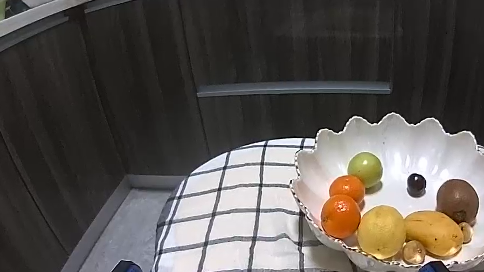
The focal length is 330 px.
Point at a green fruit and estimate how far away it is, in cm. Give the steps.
Position in the image: (365, 168)
Endpoints: (353, 157), (380, 181)
Size in the image = sqrt((380 - 353)^2 + (181 - 157)^2) = 36 px
Real size ≈ 5.1 cm
Depth = focal length * real size / size in the image = 330 * 5.1 / 36 = 46.7 cm
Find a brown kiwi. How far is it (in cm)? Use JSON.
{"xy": [458, 201], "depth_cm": 35.5}
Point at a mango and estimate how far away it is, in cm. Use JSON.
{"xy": [434, 233], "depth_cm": 33.8}
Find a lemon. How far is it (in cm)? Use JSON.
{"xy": [381, 232], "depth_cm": 33.0}
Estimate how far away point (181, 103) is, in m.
1.032
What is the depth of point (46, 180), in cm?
81.0
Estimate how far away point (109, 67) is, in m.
0.975
